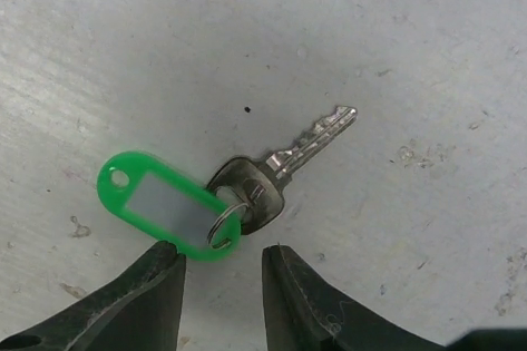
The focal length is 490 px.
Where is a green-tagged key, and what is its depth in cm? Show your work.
Location: (159, 202)
Endpoints: (103, 168), (235, 243)
Span in pixels = √((235 - 103)² + (243 - 168)²) = 152 px
True span ≈ 4.9 cm
Depth = focal length × true span / span in pixels = 490 × 4.9 / 152 = 15.8 cm
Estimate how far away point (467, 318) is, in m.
0.186
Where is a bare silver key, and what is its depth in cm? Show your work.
Location: (259, 179)
Endpoints: (239, 199), (356, 110)
Span in pixels = √((356 - 239)² + (199 - 110)²) = 147 px
True span ≈ 4.5 cm
Depth = focal length × true span / span in pixels = 490 × 4.5 / 147 = 15.0 cm
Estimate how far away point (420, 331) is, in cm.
18.6
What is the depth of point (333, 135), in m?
0.150
